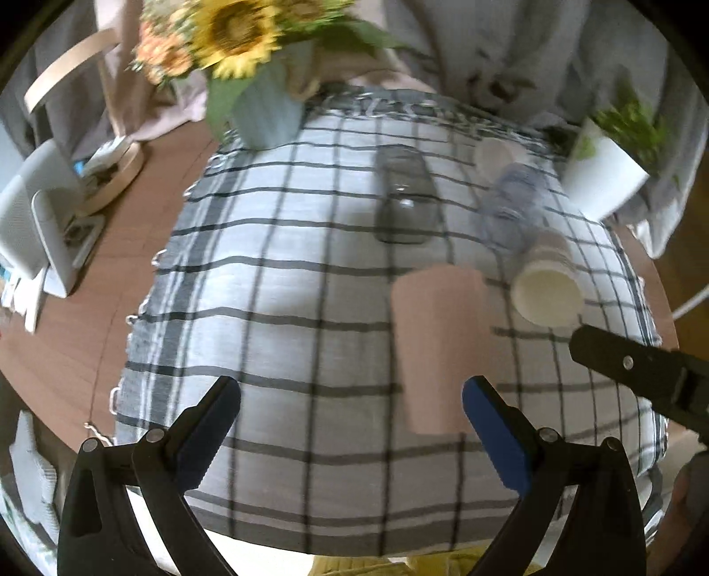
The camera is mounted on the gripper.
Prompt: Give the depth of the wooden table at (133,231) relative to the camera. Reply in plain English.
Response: I'd estimate 0.274 metres.

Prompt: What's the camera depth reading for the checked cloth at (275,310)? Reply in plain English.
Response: 0.227 metres from the camera.

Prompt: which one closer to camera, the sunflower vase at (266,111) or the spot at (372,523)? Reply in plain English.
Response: The spot at (372,523) is nearer.

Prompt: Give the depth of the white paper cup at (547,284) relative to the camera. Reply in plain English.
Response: I'd estimate 0.197 metres.

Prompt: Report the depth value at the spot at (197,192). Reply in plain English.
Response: Roughly 0.293 metres.

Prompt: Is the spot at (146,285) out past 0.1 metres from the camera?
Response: Yes.

